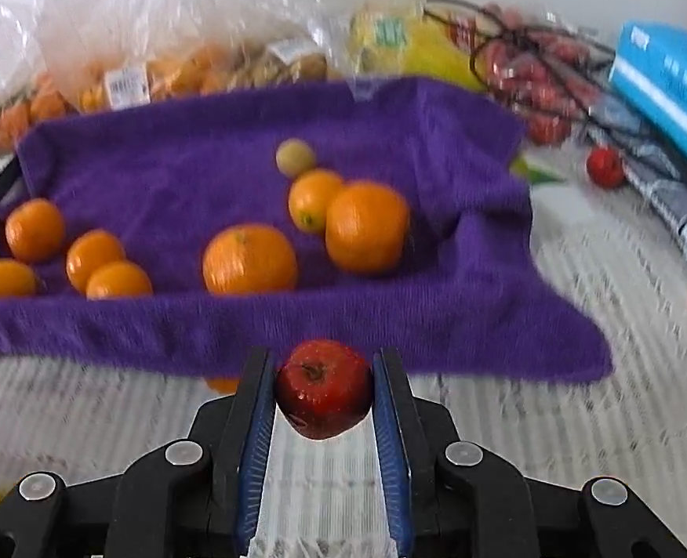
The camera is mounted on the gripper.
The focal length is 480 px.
What's the camera depth reading for the point at (326, 535)?
a: 157 millimetres b: 109 millimetres
-> a
Check which of the point at (449, 538) and the point at (511, 182) is farther from the camera.
a: the point at (511, 182) b: the point at (449, 538)
-> a
In terms of depth, which comes first from the camera: the point at (135, 70) or the point at (494, 364)?
a: the point at (494, 364) b: the point at (135, 70)
-> a
What's the depth to the point at (251, 92)?
a: 326 millimetres b: 612 millimetres
-> a
